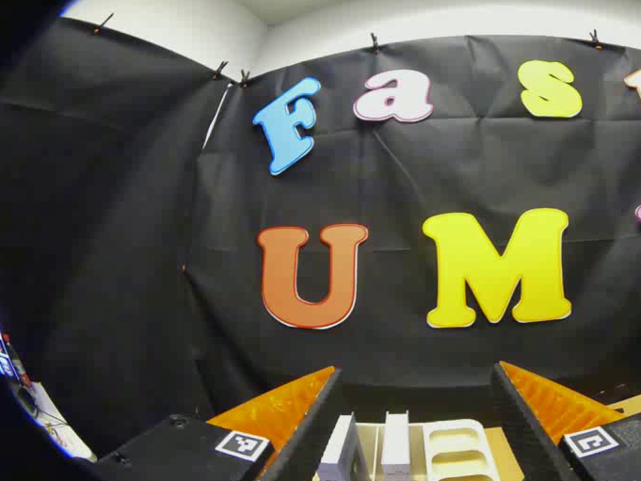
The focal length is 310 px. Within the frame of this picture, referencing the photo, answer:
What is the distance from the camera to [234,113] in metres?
0.855

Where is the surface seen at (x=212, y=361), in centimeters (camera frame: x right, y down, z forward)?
(-32.8, 36.7, 73.9)

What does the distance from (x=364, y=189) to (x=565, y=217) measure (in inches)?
17.77

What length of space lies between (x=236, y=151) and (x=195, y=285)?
43.2 cm

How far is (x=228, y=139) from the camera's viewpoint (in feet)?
2.733

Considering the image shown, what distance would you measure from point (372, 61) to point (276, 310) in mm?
802

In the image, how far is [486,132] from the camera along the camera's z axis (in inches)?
21.58

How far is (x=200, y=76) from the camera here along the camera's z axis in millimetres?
797

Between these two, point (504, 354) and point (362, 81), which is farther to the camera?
point (362, 81)

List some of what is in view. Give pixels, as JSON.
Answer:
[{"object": "white bookshelf", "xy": [461, 474]}]

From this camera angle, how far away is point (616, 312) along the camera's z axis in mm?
390

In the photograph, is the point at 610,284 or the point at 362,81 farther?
the point at 362,81

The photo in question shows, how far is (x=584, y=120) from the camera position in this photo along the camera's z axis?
0.444 metres

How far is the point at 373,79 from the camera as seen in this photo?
69.8 cm

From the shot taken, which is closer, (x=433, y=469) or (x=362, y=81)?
(x=433, y=469)

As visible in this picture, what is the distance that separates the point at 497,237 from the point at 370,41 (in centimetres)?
78.7

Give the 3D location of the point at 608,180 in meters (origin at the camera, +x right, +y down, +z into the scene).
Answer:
(0.622, -0.165, 0.420)

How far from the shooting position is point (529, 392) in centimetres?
9.0
